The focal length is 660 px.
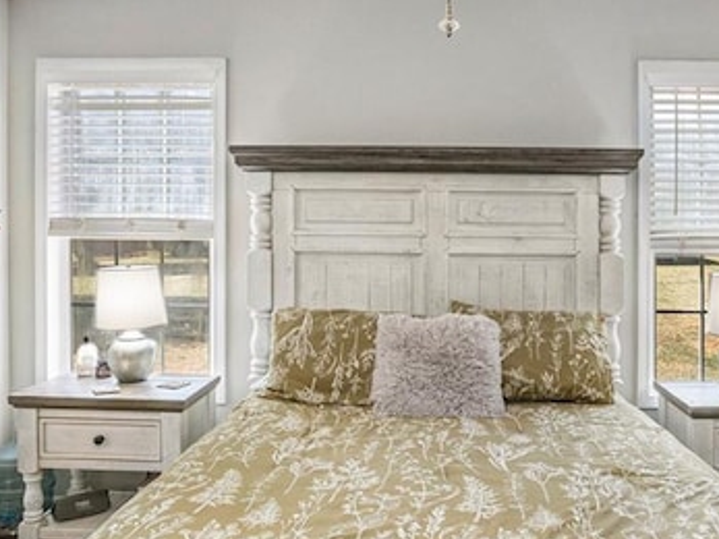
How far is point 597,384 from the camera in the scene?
2531 mm

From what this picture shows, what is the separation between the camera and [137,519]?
167cm

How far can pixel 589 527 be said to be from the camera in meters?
1.49

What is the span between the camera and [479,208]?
297 cm

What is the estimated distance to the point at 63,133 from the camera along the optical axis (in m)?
3.40

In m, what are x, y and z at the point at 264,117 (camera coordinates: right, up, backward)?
(-0.45, 0.74, -3.23)

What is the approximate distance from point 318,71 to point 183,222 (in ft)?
3.21

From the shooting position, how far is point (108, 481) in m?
3.45

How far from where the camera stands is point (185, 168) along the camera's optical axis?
3.31m

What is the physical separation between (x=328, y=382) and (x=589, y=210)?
4.52 feet

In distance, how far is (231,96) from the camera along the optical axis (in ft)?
10.6

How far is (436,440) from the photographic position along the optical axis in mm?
2130

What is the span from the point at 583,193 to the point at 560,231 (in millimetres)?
199

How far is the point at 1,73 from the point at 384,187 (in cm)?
194

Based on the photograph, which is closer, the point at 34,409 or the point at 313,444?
the point at 313,444

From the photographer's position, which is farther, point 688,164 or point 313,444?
point 688,164

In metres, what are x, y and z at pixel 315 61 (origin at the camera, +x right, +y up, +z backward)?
(-0.20, 1.00, -3.17)

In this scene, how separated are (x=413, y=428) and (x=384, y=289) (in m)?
0.91

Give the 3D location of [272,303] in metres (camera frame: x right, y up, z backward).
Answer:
(-0.38, -0.15, -3.11)

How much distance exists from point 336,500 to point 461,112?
1.99 meters

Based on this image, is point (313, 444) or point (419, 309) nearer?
point (313, 444)
